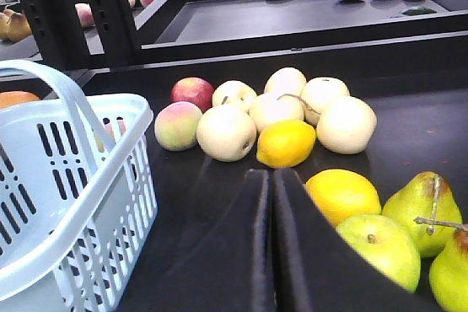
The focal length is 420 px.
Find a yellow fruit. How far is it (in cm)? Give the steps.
Position in the image: (285, 142)
Endpoints: (257, 144), (314, 144)
Apparent size = 314 - 257 = 57 px
Physical size ≈ 7.9 cm
Distance = focal length × physical size / apparent size = 420 × 7.9 / 57 = 58.2 cm
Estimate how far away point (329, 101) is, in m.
0.630
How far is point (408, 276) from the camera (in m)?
0.344
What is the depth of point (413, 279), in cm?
34.8
